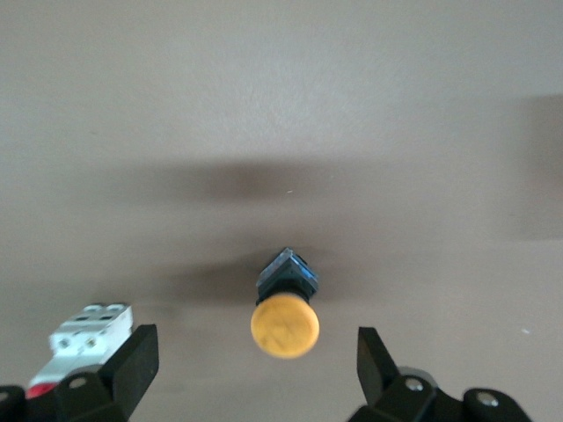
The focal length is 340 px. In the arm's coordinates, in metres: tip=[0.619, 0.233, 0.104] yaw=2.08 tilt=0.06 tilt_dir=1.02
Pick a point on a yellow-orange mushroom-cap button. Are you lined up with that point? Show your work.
Yellow-orange mushroom-cap button: pixel (284, 323)
Spot straight below the gripper: (262, 310)
Gap right in the image: about 0.012 m
Gap up in the image: about -0.007 m
Image right, in the arm's axes = (cos(yaw), sin(yaw)) = (cos(2.08), sin(2.08)) = (-0.487, 0.873)
Image up, in the arm's axes = (-sin(yaw), cos(yaw)) = (-0.873, -0.487)
Move = gap right * image right + gap up * image up = 0.012 * (-0.487, 0.873) + (-0.007) * (-0.873, -0.487) = (0.000, 0.014) m
Target = tip + move = (0.619, 0.233) + (0.000, 0.014) = (0.619, 0.247) m
Length of the move = sqrt(0.000^2 + 0.014^2) = 0.014 m
Lined up (within 0.02 m)? 0.014 < 0.02, so yes
